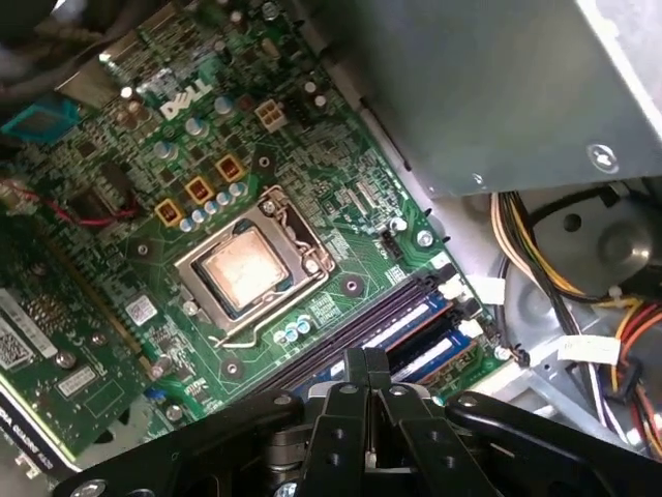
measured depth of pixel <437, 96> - 12.5 centimeters
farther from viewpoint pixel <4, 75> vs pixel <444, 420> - Pixel <4, 75>
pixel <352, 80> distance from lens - 20.2 centimeters
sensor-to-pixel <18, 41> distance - 12.1 centimeters
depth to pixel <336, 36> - 18.2 centimeters
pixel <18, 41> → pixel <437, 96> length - 12.7 centimeters
